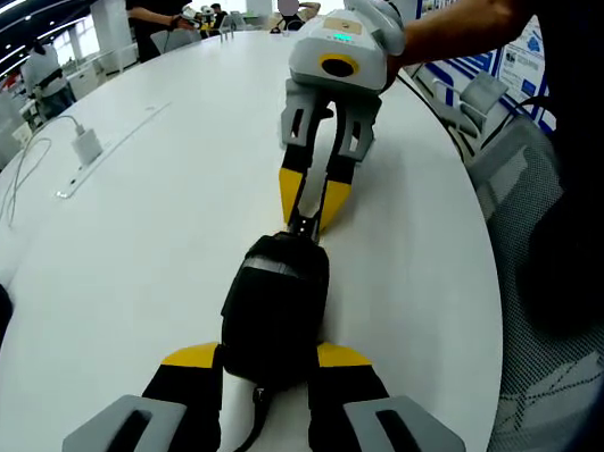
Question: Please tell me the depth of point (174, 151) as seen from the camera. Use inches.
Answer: 11.8 inches.

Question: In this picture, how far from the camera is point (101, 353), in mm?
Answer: 131 millimetres.

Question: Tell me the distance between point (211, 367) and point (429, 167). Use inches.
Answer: 14.5 inches.

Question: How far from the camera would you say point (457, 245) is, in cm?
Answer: 24.0 centimetres.

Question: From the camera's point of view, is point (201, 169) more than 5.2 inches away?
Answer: Yes.

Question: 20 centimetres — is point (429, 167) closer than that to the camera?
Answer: No.

